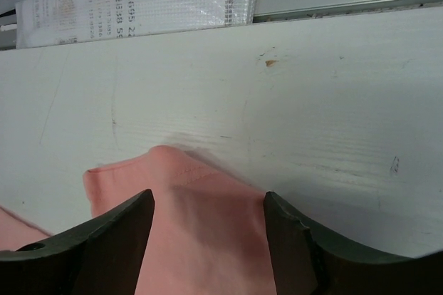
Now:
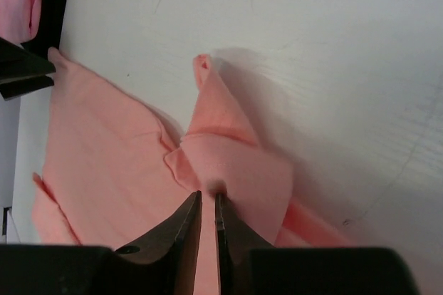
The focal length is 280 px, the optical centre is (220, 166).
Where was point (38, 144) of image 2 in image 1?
out of view
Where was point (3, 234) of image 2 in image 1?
out of view
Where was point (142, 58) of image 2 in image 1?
[34, 187]
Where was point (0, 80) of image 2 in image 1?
out of view
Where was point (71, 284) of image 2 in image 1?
on the gripper
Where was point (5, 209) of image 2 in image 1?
out of view
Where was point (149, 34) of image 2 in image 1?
[38, 164]
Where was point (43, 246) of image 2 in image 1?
on the gripper
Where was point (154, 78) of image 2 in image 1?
[48, 206]
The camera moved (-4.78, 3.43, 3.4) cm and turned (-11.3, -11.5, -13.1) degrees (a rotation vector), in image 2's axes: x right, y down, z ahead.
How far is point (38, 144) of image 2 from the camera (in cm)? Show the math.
Same point in image 1: out of view, so can't triangulate
Depth ≈ 56.3 cm
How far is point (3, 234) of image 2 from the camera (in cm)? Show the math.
Same point in image 1: out of view, so can't triangulate
Depth ≈ 85.1 cm
